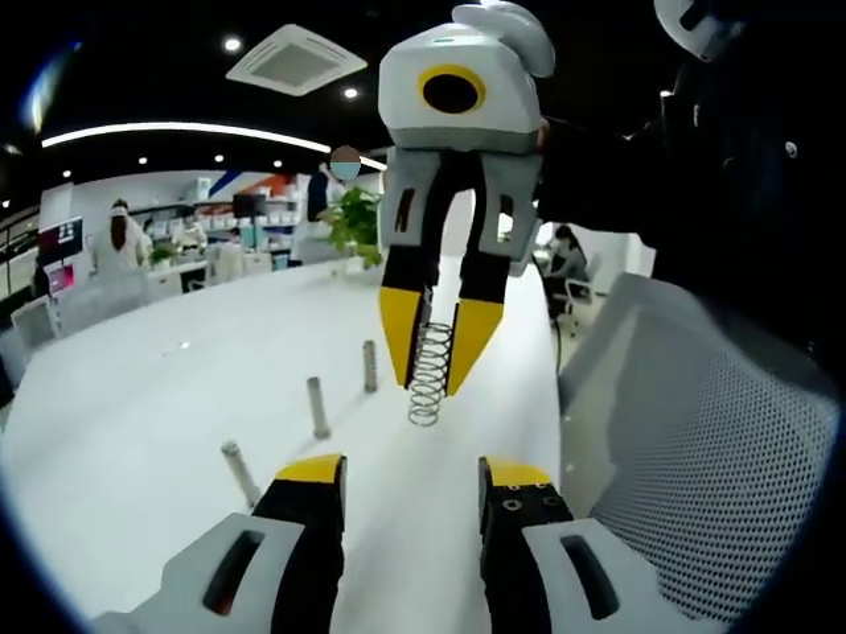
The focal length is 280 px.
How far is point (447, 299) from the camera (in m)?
0.729
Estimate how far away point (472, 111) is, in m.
0.096
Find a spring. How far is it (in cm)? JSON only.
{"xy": [427, 386], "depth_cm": 13.6}
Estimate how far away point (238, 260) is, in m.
2.359
